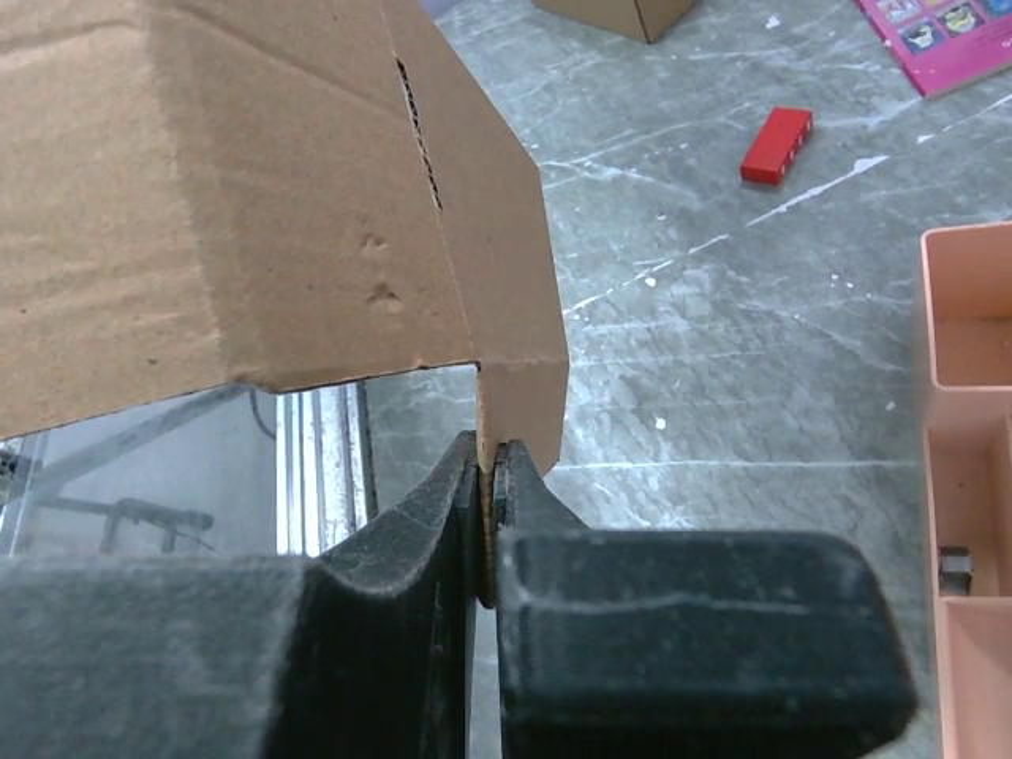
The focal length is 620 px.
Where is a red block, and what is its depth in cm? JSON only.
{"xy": [775, 149], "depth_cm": 44.2}
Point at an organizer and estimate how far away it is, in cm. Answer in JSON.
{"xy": [965, 315], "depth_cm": 34.4}
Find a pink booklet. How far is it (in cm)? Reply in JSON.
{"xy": [946, 43], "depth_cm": 42.8}
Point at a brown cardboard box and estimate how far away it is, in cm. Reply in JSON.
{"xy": [630, 24], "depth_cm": 56.7}
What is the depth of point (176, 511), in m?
0.589
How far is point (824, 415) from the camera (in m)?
0.363
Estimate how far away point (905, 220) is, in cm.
39.2
